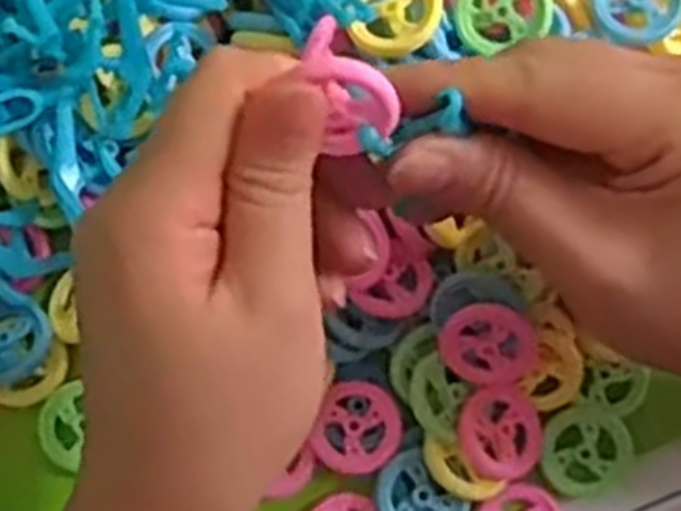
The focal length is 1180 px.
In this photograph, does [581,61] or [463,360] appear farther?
[463,360]

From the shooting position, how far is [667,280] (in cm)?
29.6

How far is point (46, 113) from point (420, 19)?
0.390ft

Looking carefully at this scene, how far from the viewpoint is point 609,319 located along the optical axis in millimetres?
305

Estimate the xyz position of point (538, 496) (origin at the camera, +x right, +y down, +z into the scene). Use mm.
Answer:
(64, 78, 382)

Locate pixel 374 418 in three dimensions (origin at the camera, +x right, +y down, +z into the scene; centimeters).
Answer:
(1.1, 5.3, 38.1)

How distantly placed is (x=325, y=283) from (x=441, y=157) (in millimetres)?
48

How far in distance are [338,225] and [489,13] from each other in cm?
10.1

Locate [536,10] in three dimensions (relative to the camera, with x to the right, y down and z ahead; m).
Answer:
(0.060, -0.076, 0.368)

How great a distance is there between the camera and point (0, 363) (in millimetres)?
378

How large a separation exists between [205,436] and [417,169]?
8.4 centimetres

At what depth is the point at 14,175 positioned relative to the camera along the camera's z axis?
0.38 meters

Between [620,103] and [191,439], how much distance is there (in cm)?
13.1

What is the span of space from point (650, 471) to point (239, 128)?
201 millimetres

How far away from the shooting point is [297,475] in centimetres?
38.0

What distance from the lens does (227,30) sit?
38.6 cm

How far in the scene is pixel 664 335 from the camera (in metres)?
0.31

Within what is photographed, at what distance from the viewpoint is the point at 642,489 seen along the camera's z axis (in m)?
0.39

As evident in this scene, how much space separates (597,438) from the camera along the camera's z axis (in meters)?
0.38

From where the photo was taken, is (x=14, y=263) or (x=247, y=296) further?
(x=14, y=263)

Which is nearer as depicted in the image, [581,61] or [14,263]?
[581,61]
